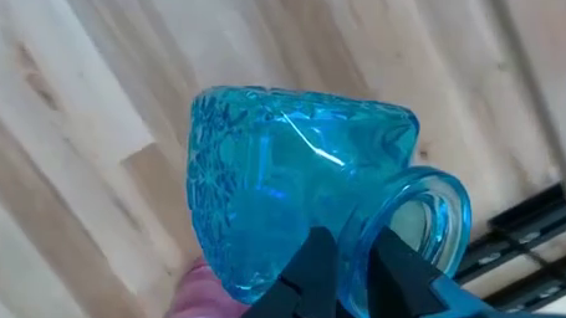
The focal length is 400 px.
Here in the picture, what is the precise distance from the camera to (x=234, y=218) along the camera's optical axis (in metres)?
0.139

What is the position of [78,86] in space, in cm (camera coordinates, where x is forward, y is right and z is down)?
(31.2, -15.1, -5.4)

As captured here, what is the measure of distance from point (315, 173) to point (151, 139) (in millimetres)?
226

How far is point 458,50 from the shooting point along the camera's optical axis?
0.304 m

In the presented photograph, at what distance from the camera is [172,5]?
11.83 inches

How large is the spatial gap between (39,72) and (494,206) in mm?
372

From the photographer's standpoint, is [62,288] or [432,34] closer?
[432,34]

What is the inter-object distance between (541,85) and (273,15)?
19.4 centimetres

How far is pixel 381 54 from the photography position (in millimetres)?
305

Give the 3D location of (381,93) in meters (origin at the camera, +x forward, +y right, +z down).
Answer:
(0.311, 0.077, -0.051)

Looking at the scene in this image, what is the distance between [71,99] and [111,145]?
0.044 meters

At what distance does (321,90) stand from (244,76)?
0.059 m

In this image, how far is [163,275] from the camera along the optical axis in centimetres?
33.8

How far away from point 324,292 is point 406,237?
51 mm

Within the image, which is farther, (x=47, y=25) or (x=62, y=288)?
(x=62, y=288)

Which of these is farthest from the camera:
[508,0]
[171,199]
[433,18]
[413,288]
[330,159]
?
[171,199]

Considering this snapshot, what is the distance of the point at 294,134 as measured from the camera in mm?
129

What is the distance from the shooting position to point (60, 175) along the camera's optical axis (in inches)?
12.75

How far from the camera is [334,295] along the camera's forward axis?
69 millimetres

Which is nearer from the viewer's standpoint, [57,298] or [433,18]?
[433,18]

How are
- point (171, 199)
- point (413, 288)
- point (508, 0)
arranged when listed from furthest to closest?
1. point (171, 199)
2. point (508, 0)
3. point (413, 288)

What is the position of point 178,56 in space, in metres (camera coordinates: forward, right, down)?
(0.307, -0.077, -0.076)

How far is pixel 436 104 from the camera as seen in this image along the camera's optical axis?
31.2cm
